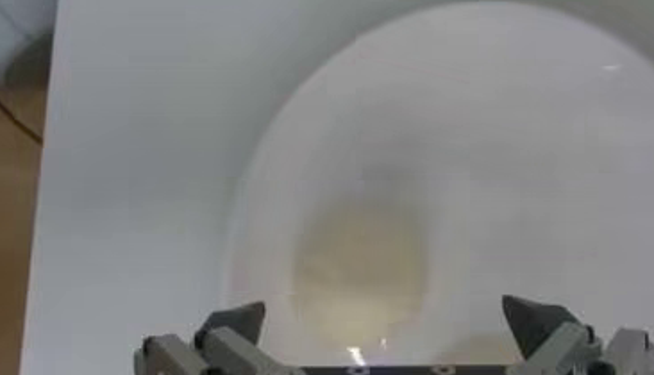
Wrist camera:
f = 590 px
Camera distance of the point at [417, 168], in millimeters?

Roughly 350 millimeters from the viewpoint.

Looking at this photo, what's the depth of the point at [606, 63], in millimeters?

It's about 339 millimeters away.

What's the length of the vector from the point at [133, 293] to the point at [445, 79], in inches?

Somewhere around 8.6 inches.

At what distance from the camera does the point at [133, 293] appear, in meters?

The point at [133, 293] sits about 0.344 meters away.

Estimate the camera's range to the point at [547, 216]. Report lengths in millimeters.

About 362 millimeters from the camera.

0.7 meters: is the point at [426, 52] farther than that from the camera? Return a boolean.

false

